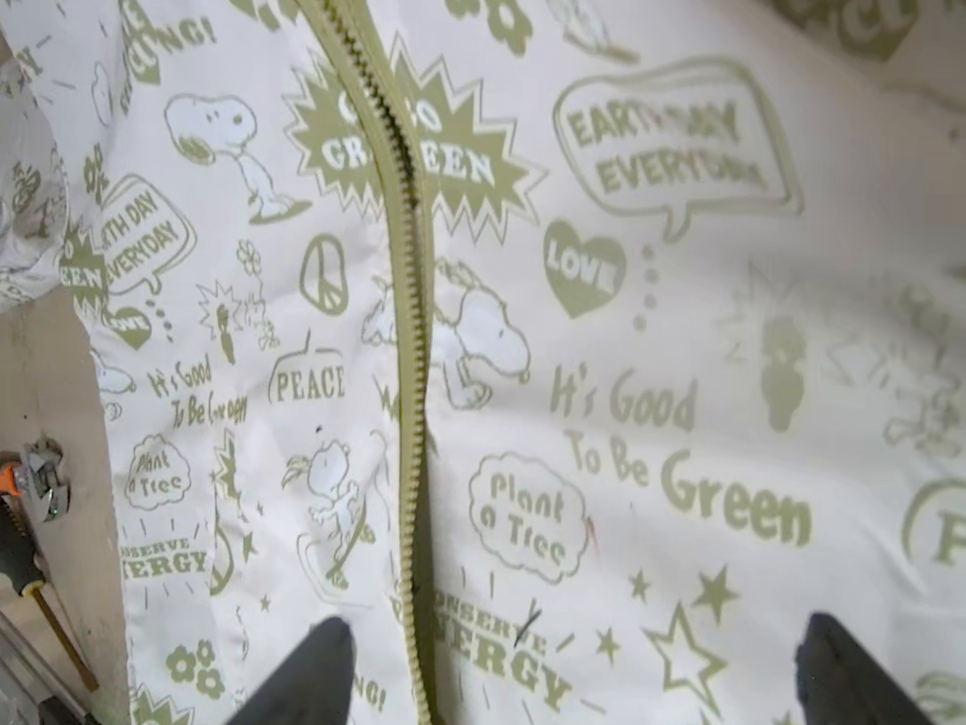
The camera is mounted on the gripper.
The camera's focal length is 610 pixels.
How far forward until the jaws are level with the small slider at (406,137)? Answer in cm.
14.4
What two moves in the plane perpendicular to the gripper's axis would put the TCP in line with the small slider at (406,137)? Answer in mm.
left 57, up 42
